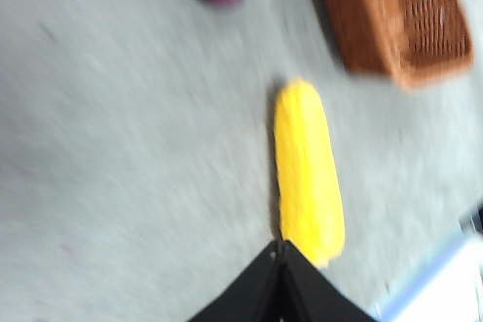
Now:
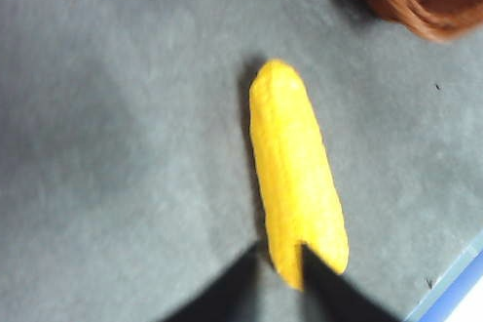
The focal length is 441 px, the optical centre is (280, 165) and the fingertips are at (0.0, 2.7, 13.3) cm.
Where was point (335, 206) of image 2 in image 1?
[337, 199]
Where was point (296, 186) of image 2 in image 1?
[312, 176]
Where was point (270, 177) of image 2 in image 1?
[291, 167]
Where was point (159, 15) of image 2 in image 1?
[221, 33]
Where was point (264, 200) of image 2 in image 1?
[281, 185]
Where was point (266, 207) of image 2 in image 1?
[282, 191]
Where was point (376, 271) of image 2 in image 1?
[351, 269]
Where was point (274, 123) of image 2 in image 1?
[299, 128]
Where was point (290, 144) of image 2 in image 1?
[310, 144]
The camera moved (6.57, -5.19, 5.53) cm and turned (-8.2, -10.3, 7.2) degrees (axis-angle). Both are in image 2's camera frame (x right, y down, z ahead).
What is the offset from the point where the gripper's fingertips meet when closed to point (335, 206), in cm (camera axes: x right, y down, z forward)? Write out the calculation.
In image 1: (337, 199)
Lens distortion: small
Corrected for the turn = (337, 199) rotated by (8.2, 10.3, -7.2) degrees = (420, 123)
Shift in x = 420 - 335 = 85 px
Pixels from centre = 420 - 280 = 140 px
Depth = (focal length · move right - pixels from centre · move ahead) / shift = (441 · 6.57 - 140 · 5.53) / 85 = (2897.37 - 774.2) / 85 = 2123.17 / 85 = 25.0 cm
Right of the camera = (x - centre x) · depth / focal length = (335 - 280) · 25.0 / 441 = 3.1 cm
Down from the camera = (y - centre y) · depth / focal length = (206 - 165) · 25.0 / 441 = 2.3 cm
From the fingertips = (right, down, depth) - fingertips = (3.1, 2.3, 25.0) - (0.0, 2.7, 13.3) = (3.1, -0.4, 11.7) cm
Is that point where the fingertips would close? no
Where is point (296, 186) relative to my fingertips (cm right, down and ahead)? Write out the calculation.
In image 1: (312, 176)
Lens distortion: small
Corrected for the turn = (312, 176) rotated by (8.2, 10.3, -7.2) degrees = (391, 103)
Shift in x = 391 - 296 = 95 px
Pixels from centre = 391 - 280 = 111 px
Depth = (focal length · move right - pixels from centre · move ahead) / shift = (441 · 6.57 - 111 · 5.53) / 95 = (2897.37 - 613.83) / 95 = 2283.54 / 95 = 24.0 cm
Right of the camera = (x - centre x) · depth / focal length = (296 - 280) · 24.0 / 441 = 0.9 cm
Down from the camera = (y - centre y) · depth / focal length = (186 - 165) · 24.0 / 441 = 1.1 cm
From the fingertips = (right, down, depth) - fingertips = (0.9, 1.1, 24.0) - (0.0, 2.7, 13.3) = (0.9, -1.6, 10.7) cm
Is that point where the fingertips would close? no
